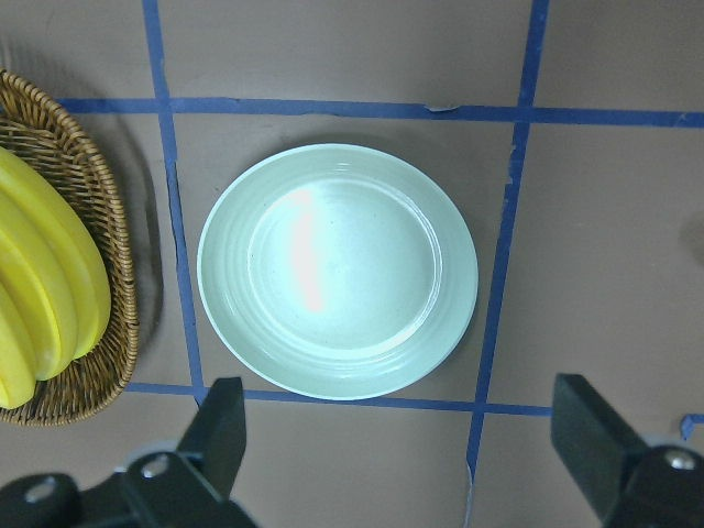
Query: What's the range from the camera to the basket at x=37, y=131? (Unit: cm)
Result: 34
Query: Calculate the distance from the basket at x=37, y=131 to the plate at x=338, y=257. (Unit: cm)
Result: 22
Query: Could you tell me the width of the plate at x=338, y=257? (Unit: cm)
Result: 20
